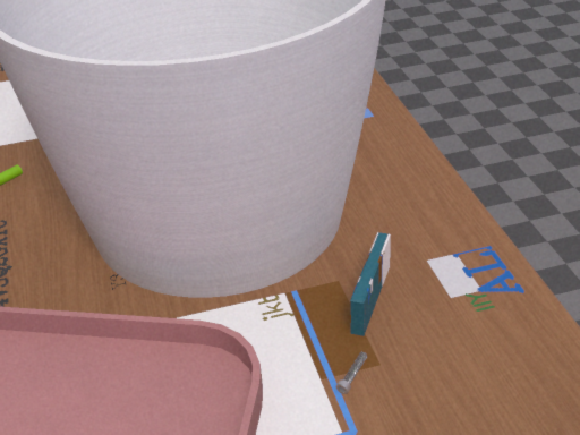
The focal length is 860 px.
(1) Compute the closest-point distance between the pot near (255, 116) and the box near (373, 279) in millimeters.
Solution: About 26mm
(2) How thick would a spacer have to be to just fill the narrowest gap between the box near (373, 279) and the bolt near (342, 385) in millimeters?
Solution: About 14mm
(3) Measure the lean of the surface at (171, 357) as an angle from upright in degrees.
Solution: About 90 deg
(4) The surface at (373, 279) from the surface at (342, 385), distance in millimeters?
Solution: About 58mm
